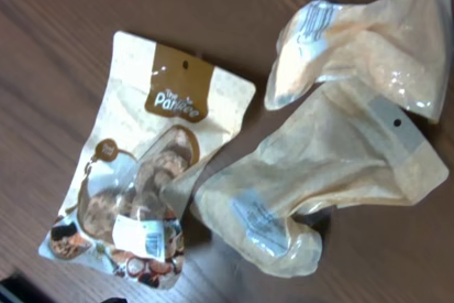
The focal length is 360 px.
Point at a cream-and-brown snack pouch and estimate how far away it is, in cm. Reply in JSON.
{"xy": [176, 100], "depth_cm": 35.4}
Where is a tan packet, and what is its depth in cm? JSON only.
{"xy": [381, 42], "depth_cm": 31.5}
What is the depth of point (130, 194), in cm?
33.0
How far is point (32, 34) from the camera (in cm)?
35.2
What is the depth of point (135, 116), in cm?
35.7
